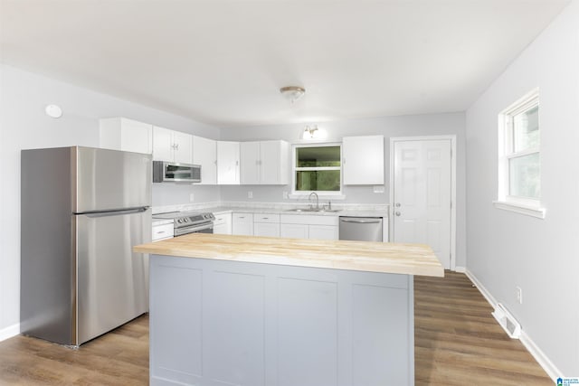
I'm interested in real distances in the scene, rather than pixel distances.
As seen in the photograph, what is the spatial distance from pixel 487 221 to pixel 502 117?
1174mm

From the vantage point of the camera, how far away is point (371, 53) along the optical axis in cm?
269

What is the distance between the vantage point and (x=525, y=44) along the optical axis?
8.29 ft

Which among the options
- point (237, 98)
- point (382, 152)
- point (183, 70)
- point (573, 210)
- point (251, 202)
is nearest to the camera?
point (573, 210)

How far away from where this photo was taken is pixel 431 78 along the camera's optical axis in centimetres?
329

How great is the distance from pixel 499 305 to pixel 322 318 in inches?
93.6

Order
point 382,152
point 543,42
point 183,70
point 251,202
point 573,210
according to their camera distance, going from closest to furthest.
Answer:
point 573,210 → point 543,42 → point 183,70 → point 382,152 → point 251,202

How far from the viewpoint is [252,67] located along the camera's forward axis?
297 cm

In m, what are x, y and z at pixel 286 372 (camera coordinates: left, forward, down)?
(0.02, 1.83, 1.01)

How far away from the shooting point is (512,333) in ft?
9.10

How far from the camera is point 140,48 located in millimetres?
2574

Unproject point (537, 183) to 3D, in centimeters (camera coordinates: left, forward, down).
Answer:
(-202, 266, -8)

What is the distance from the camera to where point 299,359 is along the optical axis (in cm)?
181

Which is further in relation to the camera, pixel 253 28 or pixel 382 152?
pixel 382 152

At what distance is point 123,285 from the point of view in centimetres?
310

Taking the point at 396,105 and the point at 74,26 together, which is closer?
the point at 74,26

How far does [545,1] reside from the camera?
1952 mm

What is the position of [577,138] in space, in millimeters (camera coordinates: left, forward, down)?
(-1676, 1896, -316)

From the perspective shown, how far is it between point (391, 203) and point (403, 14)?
346 centimetres

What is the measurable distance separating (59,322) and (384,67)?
3.60m

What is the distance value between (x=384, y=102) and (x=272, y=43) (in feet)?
7.36

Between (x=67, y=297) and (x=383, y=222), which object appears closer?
(x=67, y=297)

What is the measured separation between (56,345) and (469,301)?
13.4 feet
